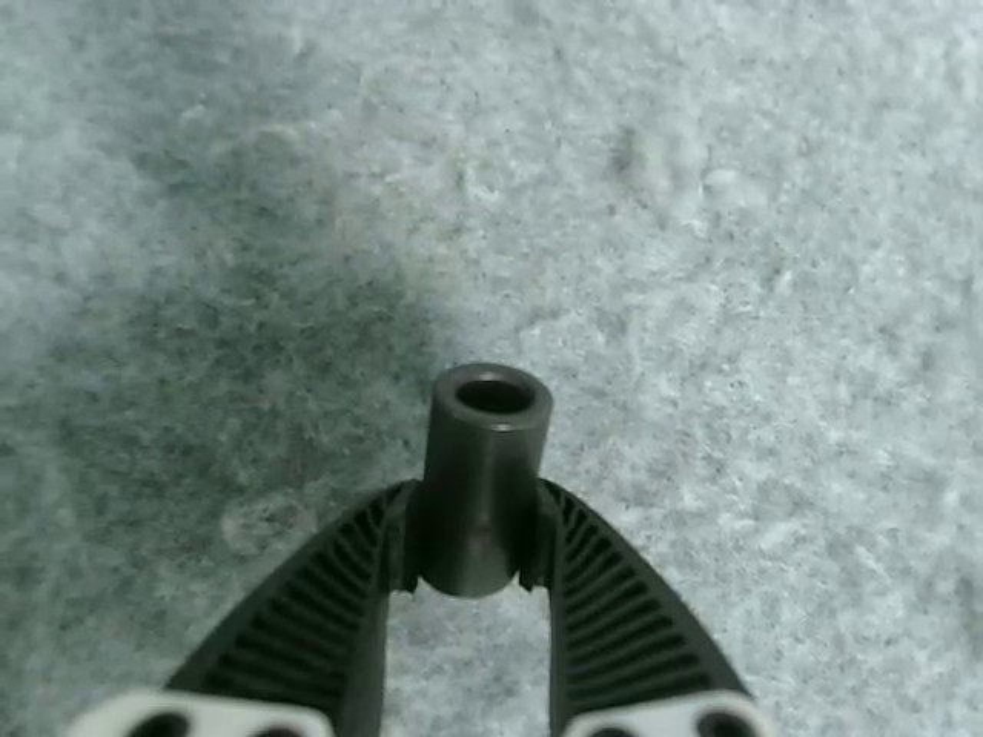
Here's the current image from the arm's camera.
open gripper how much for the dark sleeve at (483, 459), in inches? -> The dark sleeve at (483, 459): about 0.7 inches.
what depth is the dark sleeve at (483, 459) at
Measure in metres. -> I'd say 0.107 metres.
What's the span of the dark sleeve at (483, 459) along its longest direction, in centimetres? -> Best guess, 4.0 centimetres.
